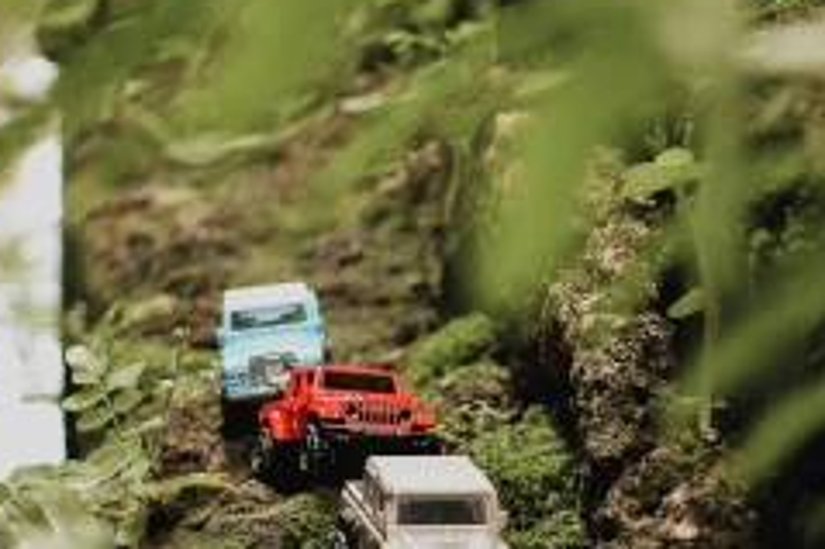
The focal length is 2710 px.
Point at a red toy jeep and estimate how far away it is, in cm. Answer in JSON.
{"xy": [336, 426], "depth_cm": 60.7}
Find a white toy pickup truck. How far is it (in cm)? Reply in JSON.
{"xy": [433, 547], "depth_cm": 53.5}
